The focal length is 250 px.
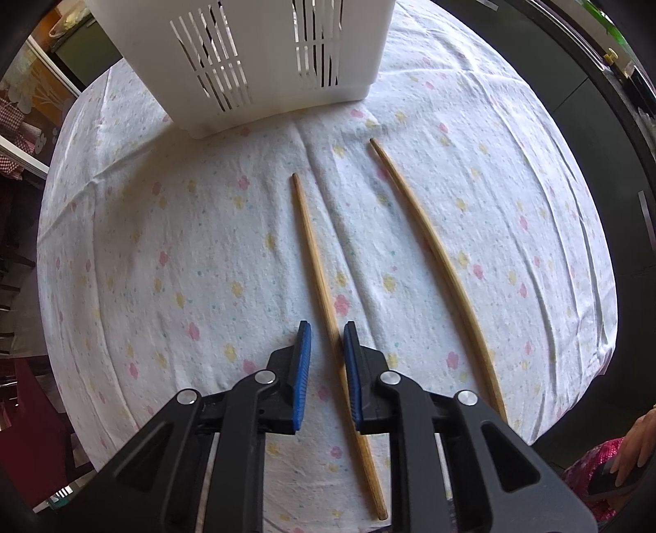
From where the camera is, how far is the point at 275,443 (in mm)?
119

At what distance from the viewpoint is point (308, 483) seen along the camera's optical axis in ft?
0.378

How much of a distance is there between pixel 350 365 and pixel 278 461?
0.303 ft

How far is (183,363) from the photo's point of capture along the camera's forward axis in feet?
0.408

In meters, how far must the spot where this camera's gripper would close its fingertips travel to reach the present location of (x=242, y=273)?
0.055

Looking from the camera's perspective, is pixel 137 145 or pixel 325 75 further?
pixel 137 145

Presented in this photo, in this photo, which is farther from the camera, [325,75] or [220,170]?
[220,170]

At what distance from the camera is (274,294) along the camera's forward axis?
131 mm

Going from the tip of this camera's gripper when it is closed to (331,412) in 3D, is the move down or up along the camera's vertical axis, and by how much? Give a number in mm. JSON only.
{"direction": "down", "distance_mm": 44}

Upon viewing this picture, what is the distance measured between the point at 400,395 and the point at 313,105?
0.558ft

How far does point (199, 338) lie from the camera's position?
12.7cm

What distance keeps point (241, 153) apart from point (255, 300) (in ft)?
0.300

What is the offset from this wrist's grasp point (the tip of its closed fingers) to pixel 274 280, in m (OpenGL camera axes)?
(-0.027, 0.029, -0.001)

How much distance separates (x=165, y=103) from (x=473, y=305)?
21.6cm

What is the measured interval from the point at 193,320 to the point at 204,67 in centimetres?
13.9

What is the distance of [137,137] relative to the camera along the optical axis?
0.144 m

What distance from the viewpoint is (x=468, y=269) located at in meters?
0.134

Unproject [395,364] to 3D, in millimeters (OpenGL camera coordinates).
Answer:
(37, -52, -126)

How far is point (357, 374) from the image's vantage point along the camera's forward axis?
0.082 m

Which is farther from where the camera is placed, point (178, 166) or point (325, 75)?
point (178, 166)

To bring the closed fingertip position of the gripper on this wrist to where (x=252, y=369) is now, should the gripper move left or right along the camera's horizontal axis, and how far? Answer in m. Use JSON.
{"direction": "left", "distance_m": 0.040}

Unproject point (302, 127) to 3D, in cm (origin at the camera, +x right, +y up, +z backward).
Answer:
(-1.5, 9.1, -14.4)

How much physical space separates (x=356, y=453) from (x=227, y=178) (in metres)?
0.182

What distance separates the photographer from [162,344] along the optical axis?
12.5cm

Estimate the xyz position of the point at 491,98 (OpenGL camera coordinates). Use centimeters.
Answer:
(15.3, 15.8, -15.5)
